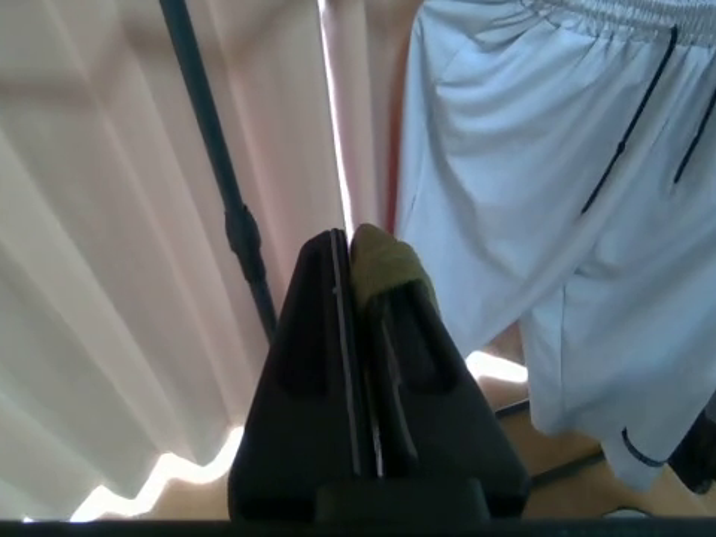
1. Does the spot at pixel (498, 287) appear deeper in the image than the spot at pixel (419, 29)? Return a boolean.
True
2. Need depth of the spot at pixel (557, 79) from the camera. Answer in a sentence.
Its depth is about 556 mm.
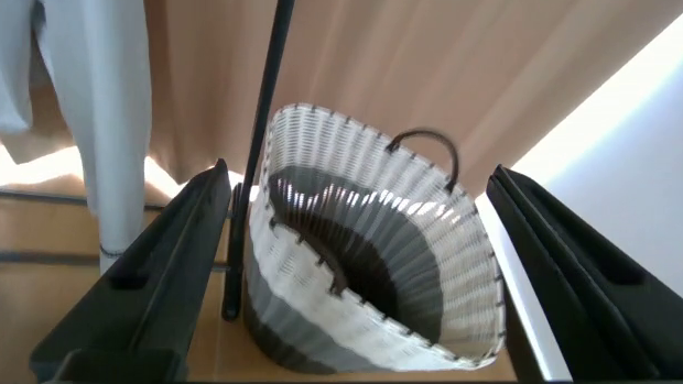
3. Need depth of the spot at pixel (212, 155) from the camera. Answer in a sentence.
Its depth is about 1023 mm.
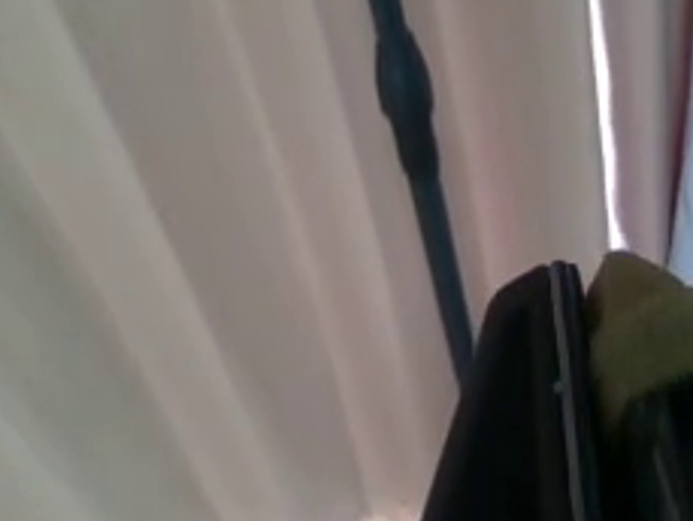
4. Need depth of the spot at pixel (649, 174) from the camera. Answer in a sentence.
Its depth is about 884 mm.
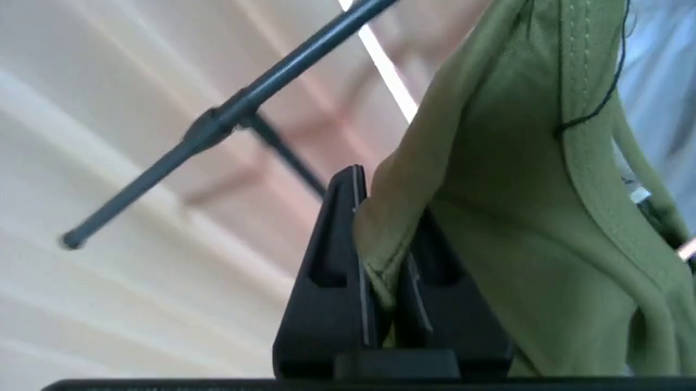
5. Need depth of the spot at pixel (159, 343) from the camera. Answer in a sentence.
Its depth is about 840 mm.
